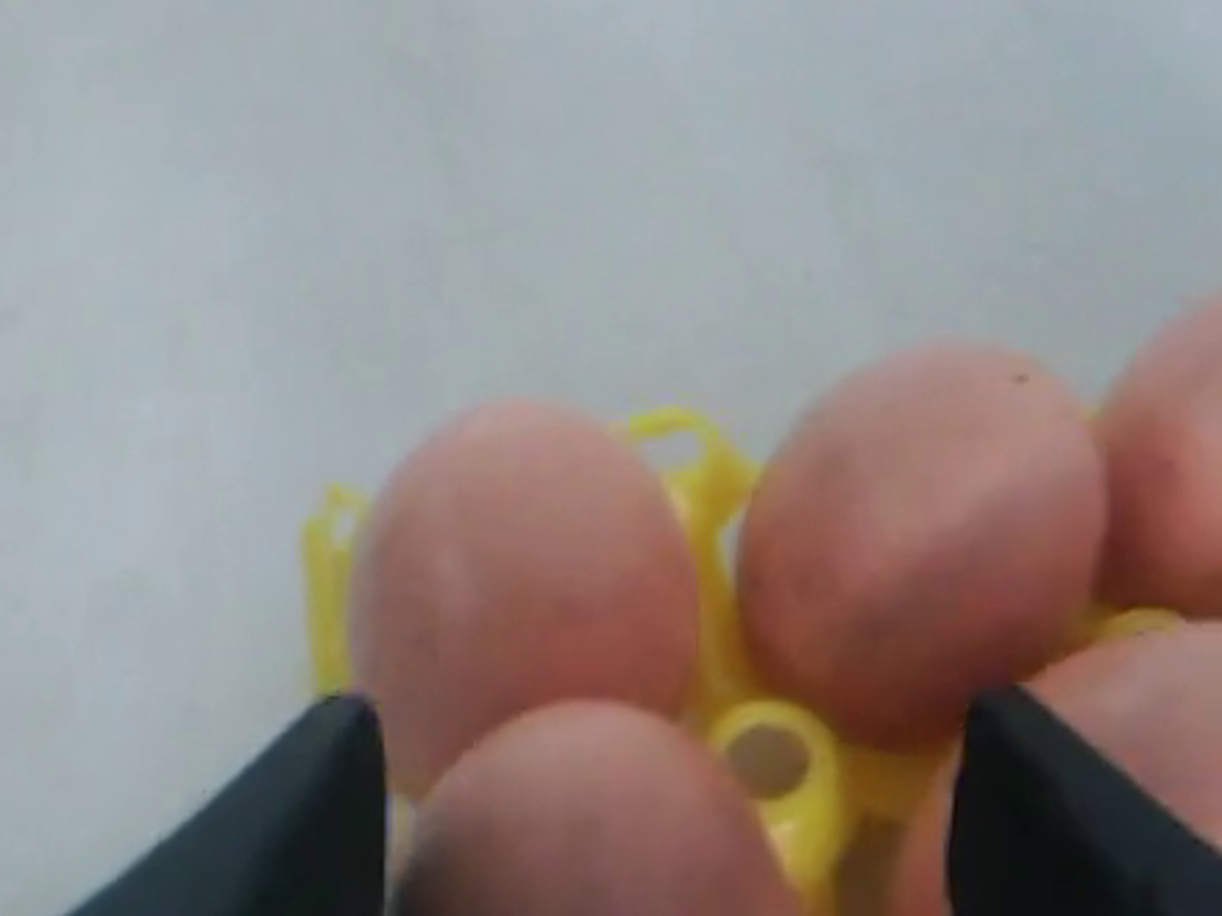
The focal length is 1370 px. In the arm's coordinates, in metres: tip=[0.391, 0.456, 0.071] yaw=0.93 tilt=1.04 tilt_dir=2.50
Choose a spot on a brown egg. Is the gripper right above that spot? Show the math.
Brown egg: pixel (922, 530)
Where the gripper would land: (685, 793)
Error right in the picture ≈ 0.028 m
Error up in the picture ≈ 0.040 m
Picture right, in the arm's axes = (cos(yaw), sin(yaw)) = (cos(0.93), sin(0.93)) = (0.598, 0.802)
Picture up, in the arm's axes = (-sin(yaw), cos(yaw)) = (-0.802, 0.598)
Move = error right × picture right + error up × picture up = 0.028 × (0.598, 0.802) + 0.040 × (-0.802, 0.598) = (-0.015, 0.046) m
Goal = tip + move = (0.391, 0.456) + (-0.015, 0.046) = (0.376, 0.502) m
Distance to move = √((-0.015)² + 0.046²) = 0.048 m
Lined up (within 0.02 m)? 0.048 ≥ 0.02, so no
